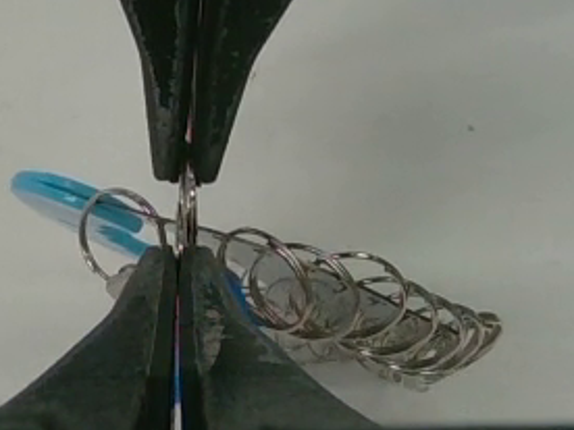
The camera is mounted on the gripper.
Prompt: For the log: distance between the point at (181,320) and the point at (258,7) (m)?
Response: 0.047 metres

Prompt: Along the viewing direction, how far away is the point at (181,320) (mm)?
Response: 108 millimetres

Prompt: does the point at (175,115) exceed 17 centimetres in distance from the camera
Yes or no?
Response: no

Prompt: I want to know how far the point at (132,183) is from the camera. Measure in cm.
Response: 38.2 centimetres

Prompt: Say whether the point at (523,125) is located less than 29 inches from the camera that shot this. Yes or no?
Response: yes

